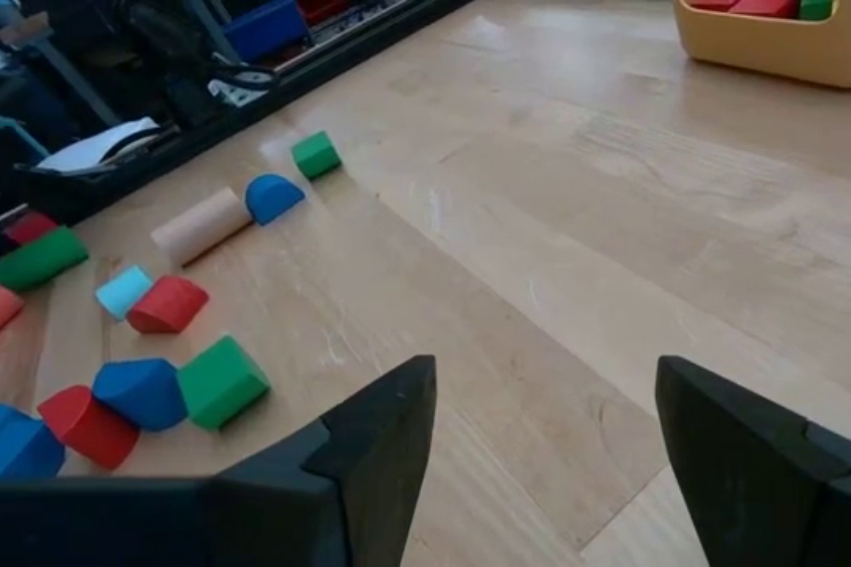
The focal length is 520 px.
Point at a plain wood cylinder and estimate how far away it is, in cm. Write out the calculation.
Position in the image: (216, 218)
Edges: (164, 251), (242, 203)
Size in the image = sqrt((242 - 164)^2 + (251 - 203)^2) = 92 px
Physical size ≈ 5.9 cm
Distance = focal length * physical size / size in the image = 520 * 5.9 / 92 = 33.3 cm
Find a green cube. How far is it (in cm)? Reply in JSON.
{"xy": [222, 380], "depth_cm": 22.3}
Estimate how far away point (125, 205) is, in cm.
50.0
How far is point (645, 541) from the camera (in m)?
0.144
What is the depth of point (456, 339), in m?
0.226
